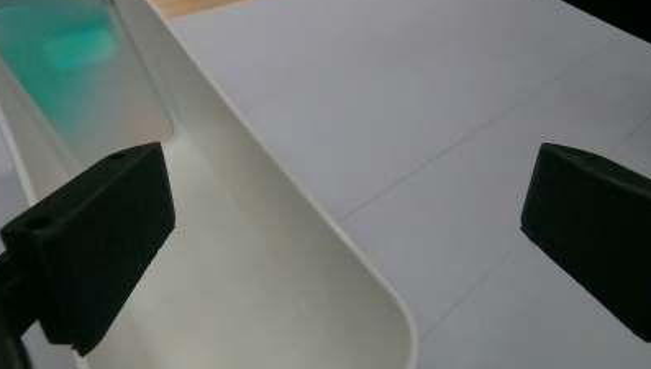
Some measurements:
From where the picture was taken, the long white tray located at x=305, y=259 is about 19 cm away.
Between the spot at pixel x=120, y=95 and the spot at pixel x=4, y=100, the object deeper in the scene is the spot at pixel x=120, y=95.
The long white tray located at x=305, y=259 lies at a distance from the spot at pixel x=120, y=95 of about 20 cm.
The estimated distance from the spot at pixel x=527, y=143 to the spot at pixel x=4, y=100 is 38 cm.
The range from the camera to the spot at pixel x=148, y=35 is 24 cm.
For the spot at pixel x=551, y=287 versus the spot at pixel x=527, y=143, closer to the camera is the spot at pixel x=551, y=287.
